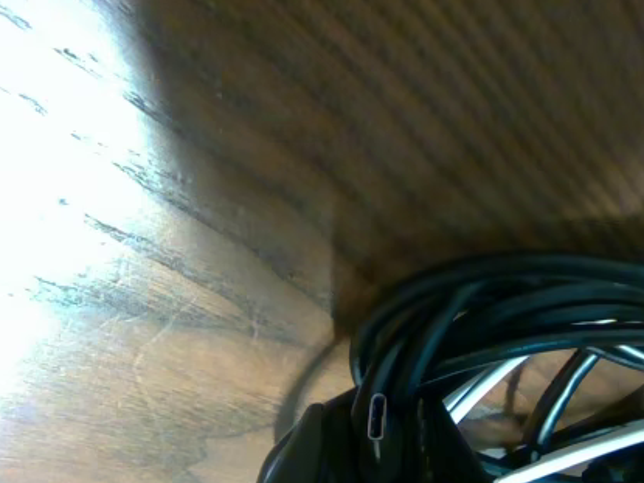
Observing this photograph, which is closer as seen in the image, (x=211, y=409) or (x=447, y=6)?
(x=447, y=6)

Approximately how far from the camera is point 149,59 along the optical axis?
0.225 feet

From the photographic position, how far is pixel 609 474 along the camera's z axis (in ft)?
0.420

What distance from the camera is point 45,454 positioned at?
115 mm

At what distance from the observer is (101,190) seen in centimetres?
7.9

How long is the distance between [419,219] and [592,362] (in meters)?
0.062

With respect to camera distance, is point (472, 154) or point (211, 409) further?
point (211, 409)

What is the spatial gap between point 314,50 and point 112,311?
0.058 meters

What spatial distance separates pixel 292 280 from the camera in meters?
0.095

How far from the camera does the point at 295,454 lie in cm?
7.2

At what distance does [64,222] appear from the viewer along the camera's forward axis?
0.267 ft

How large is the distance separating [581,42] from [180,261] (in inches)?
2.92

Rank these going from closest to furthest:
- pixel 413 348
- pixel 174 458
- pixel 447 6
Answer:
pixel 447 6, pixel 413 348, pixel 174 458

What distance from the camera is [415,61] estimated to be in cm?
7.3

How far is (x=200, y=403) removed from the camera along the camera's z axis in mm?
113

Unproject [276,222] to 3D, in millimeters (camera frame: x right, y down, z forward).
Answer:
(-7, -3, 87)

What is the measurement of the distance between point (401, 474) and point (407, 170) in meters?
0.049

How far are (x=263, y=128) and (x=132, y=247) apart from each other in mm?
30

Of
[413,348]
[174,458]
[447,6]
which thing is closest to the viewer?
[447,6]

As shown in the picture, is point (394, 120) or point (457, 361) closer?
point (394, 120)

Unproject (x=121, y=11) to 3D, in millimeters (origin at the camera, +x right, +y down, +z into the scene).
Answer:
(-24, -28, 65)

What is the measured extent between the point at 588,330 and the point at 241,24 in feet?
0.293

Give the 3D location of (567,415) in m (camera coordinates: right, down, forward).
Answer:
(0.073, 0.051, 0.141)
